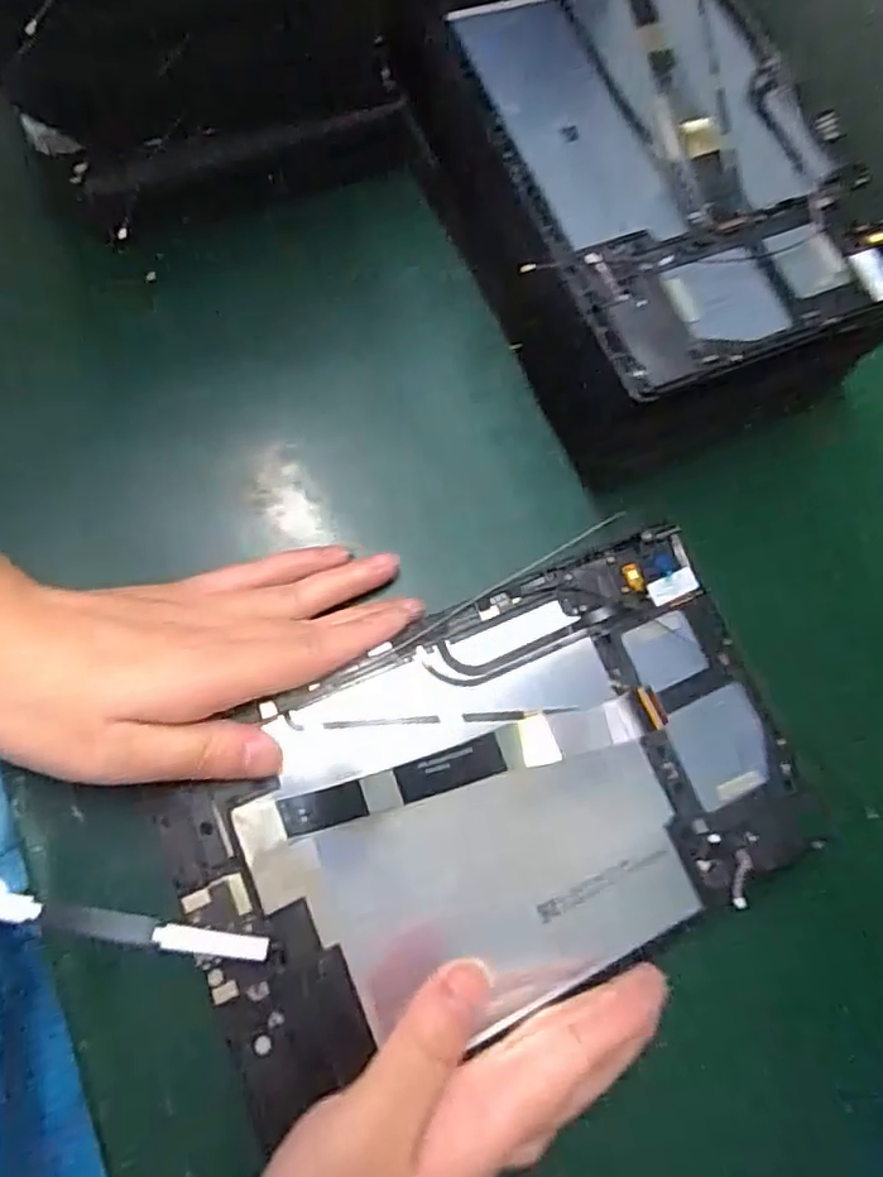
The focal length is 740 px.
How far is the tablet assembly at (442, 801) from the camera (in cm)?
28.4
